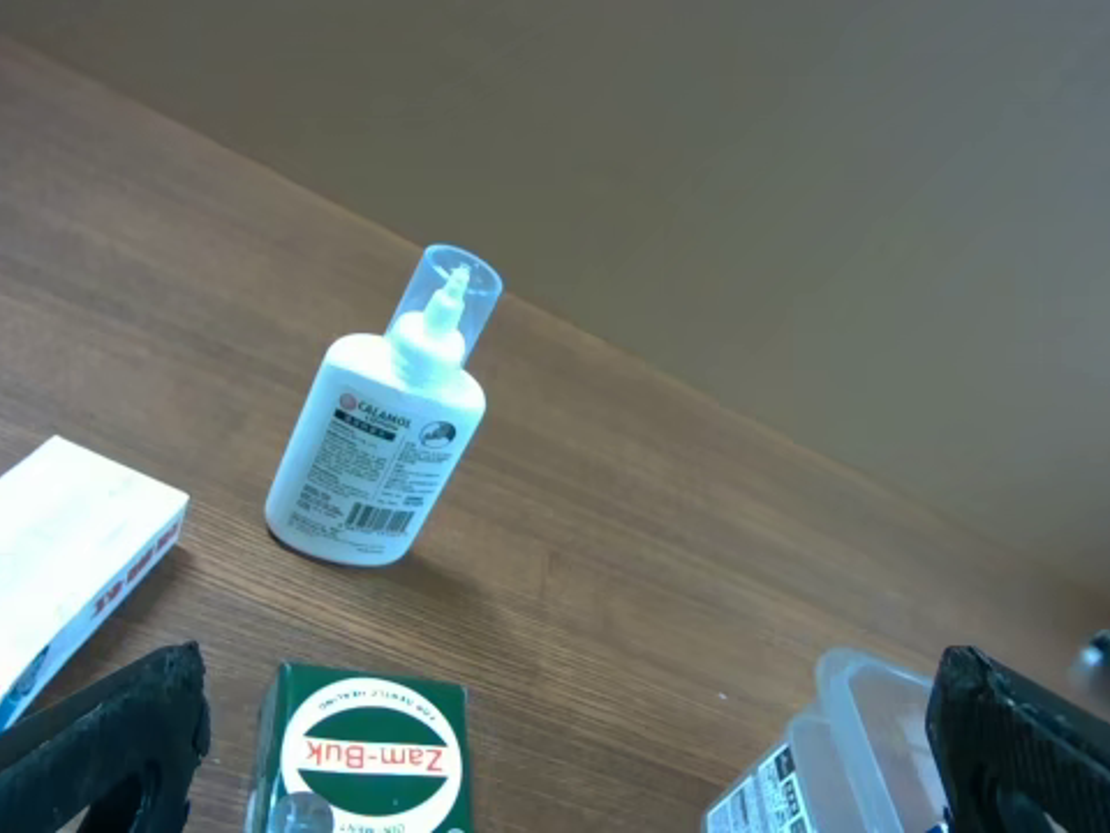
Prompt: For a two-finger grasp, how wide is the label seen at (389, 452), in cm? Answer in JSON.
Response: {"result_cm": 4.8}

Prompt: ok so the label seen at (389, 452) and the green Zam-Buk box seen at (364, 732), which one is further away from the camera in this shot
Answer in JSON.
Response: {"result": "label"}

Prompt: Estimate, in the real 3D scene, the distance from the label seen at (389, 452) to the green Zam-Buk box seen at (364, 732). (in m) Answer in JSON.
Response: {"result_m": 0.098}

